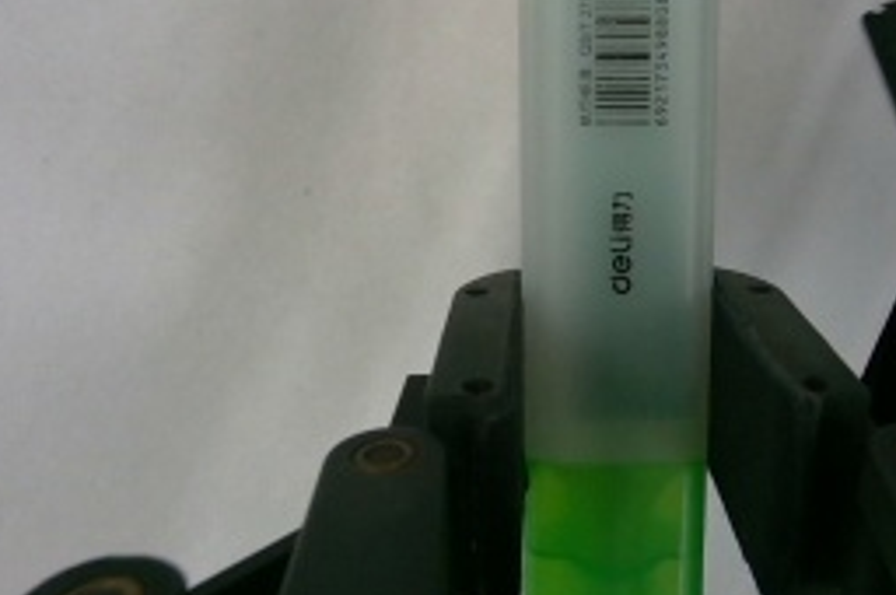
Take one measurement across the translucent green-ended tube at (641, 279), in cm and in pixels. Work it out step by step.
Physical span ≈ 2.0 cm
Edges: (526, 279), (708, 279)
Apparent span = 708 - 526 = 182 px
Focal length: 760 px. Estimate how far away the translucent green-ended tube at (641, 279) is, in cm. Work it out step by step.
Distance = focal length * physical span / apparent span = 760 * 2.0 / 182 = 8.4 cm
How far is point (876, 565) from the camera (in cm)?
6.1
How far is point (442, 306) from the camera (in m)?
0.171
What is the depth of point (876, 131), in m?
0.187
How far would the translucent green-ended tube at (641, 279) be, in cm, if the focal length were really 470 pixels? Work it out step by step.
Distance = focal length * physical span / apparent span = 470 * 2.0 / 182 = 5.2 cm
